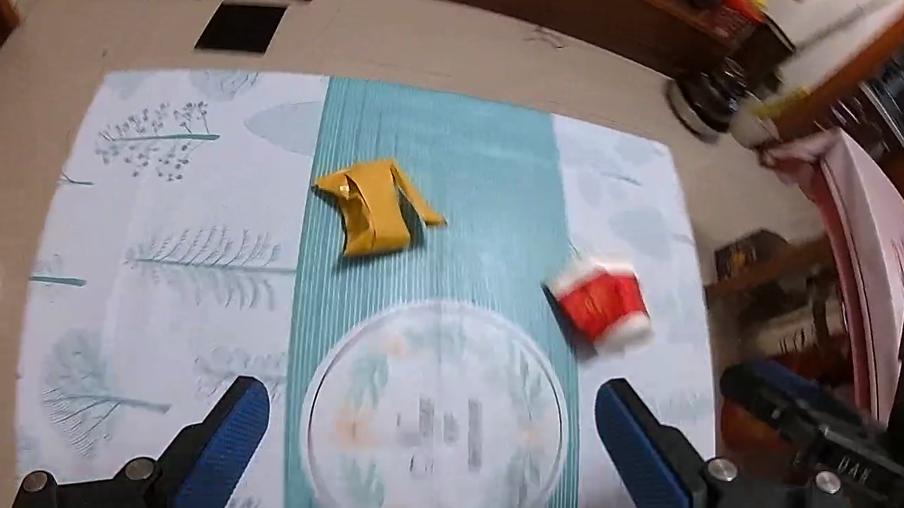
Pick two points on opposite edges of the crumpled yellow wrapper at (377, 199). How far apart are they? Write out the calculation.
Actual span ≈ 8.3 cm
Edges: (361, 162), (400, 251)
Span in pixels = √((400 − 361)² + (251 − 162)²) = 97 px
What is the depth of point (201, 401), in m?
0.267
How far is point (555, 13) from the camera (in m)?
1.573
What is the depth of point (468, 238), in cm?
37.2
